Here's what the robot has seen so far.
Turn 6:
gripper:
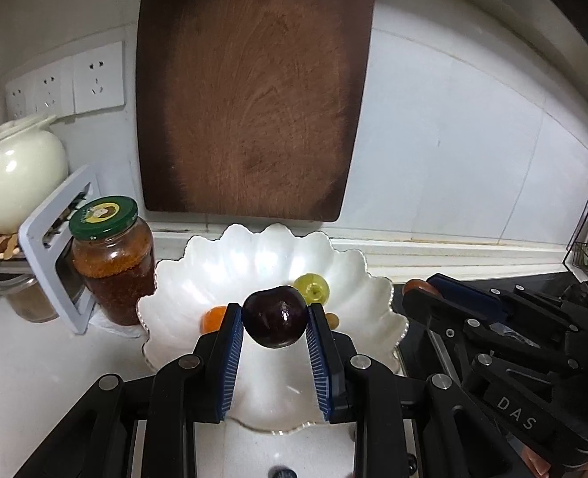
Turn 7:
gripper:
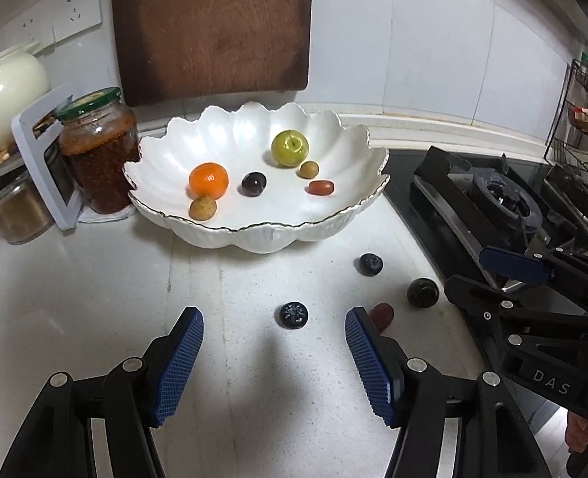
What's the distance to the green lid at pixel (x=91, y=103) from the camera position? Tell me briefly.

Close to 0.196 m.

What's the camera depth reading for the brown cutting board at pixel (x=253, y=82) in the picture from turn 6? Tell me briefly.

Close to 0.261 m.

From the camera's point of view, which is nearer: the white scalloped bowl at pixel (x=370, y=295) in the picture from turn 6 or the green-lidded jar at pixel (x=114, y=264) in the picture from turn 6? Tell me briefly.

The green-lidded jar.

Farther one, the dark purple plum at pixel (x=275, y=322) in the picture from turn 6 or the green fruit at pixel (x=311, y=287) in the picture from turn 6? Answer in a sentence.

The green fruit is further.

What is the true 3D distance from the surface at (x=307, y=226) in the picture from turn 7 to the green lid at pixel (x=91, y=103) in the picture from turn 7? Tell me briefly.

Looks like 0.251 m.

